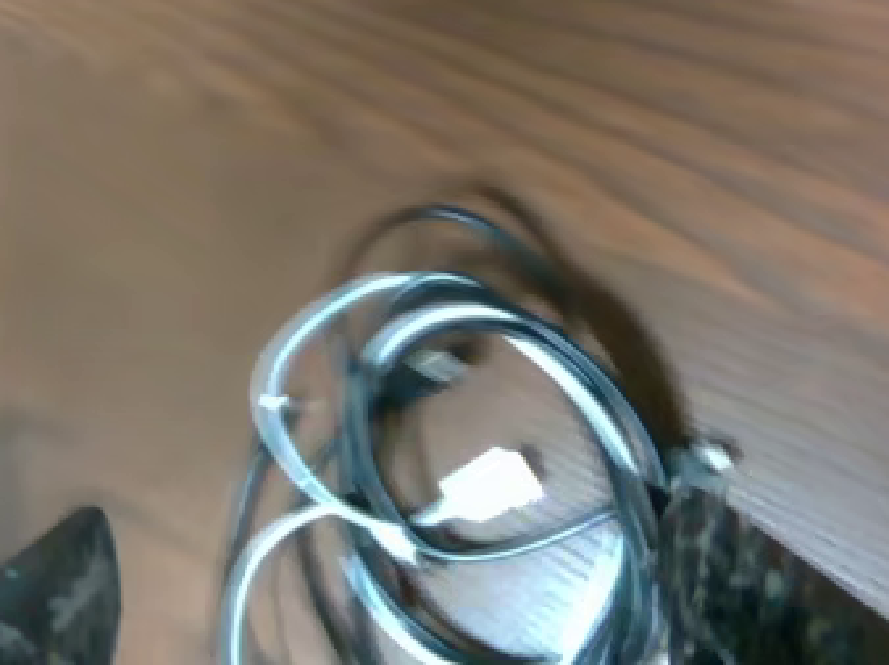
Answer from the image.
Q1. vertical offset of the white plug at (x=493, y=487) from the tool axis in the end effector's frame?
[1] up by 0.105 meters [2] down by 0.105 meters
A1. 2

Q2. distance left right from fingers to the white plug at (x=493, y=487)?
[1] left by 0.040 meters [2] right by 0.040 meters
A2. 2

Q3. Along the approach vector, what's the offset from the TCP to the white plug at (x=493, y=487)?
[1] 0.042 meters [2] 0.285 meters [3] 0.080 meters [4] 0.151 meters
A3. 4

